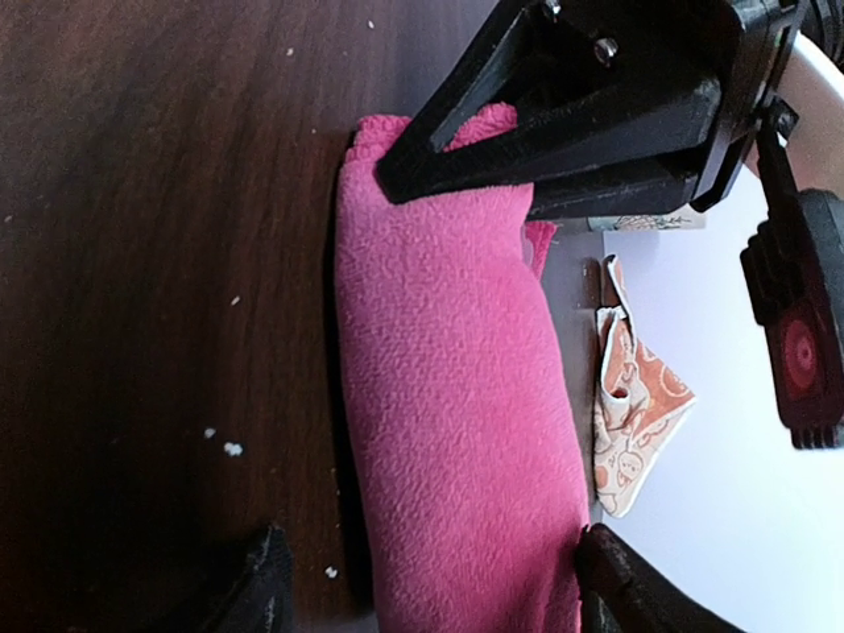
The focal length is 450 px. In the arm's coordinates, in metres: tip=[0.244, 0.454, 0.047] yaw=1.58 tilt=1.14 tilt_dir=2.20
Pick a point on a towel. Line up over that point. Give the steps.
Towel: pixel (470, 467)
Going straight down, the gripper lands at: (435, 553)
Gap right in the image ~ -0.001 m
Gap up in the image ~ 0.022 m
Image right, in the arm's axes = (cos(yaw), sin(yaw)) = (cos(1.58), sin(1.58)) = (-0.009, 1.000)
Image up, in the arm's axes = (-sin(yaw), cos(yaw)) = (-1.000, -0.009)
Move = gap right * image right + gap up * image up = -0.001 * (-0.009, 1.000) + 0.022 * (-1.000, -0.009) = (-0.022, -0.001) m
Goal = tip + move = (0.244, 0.454) + (-0.022, -0.001) = (0.222, 0.453) m
Distance to move = sqrt((-0.022)**2 + (-0.001)**2) = 0.022 m
Lined up before the move (within 0.02 m)? 0.022 >= 0.02, so no
